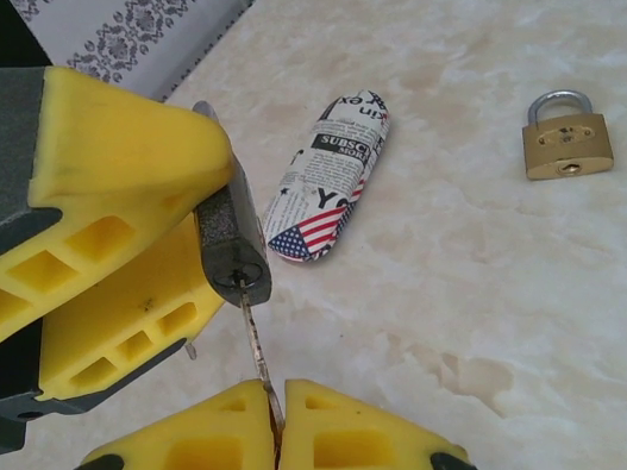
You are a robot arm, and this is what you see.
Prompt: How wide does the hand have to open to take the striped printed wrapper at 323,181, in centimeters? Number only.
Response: 6.4

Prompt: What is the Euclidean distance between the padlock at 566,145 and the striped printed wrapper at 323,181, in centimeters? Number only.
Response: 16.4

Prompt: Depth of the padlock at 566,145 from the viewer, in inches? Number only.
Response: 11.8

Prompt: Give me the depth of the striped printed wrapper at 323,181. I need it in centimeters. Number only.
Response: 36.3

